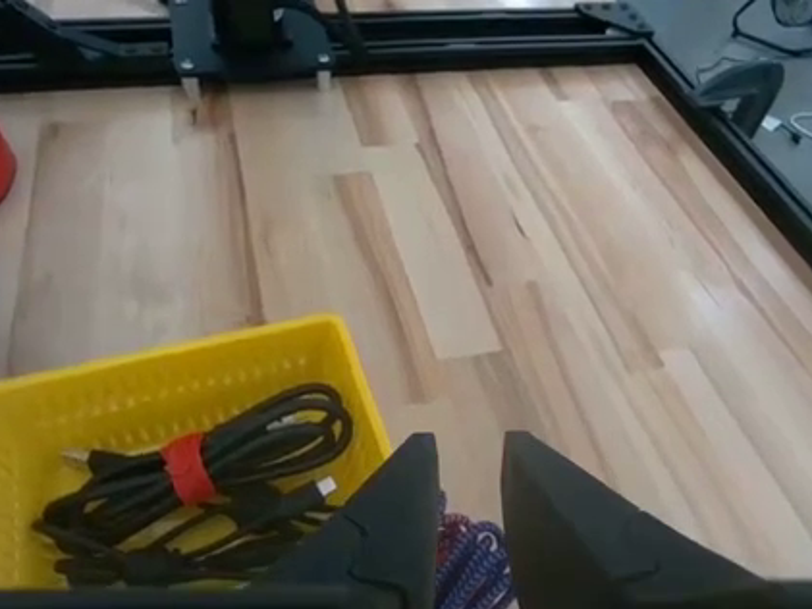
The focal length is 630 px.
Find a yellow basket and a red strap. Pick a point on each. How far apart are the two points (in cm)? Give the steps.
Yellow basket: pixel (122, 403), depth ≈ 27.3 cm
Red strap: pixel (182, 451), depth ≈ 25.5 cm
Gap across the image ≈ 3.8 cm
Depth gap = 27.3 - 25.5 = 1.8 cm
Distance = sqrt(gap across the image^2 + depth gap^2) = sqrt(3.8^2 + 1.8^2) = 4.2 cm
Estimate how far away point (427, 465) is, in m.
0.09
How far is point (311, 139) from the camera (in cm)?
47.9
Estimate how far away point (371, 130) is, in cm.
49.6
